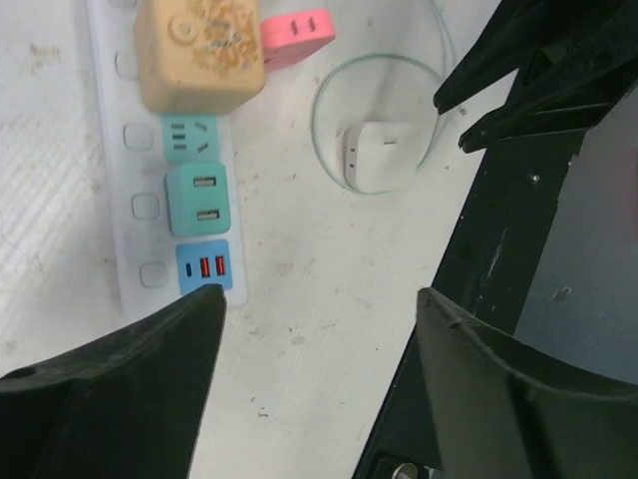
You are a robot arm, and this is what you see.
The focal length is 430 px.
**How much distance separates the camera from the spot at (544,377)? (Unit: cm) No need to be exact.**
about 7 centimetres

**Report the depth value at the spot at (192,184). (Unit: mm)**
about 234 millimetres

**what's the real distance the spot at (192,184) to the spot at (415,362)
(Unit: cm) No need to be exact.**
about 28 centimetres

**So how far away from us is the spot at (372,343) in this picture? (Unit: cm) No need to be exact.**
about 38 centimetres

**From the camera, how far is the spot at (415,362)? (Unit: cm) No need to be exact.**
about 41 centimetres

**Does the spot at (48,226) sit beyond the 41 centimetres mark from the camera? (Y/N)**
N

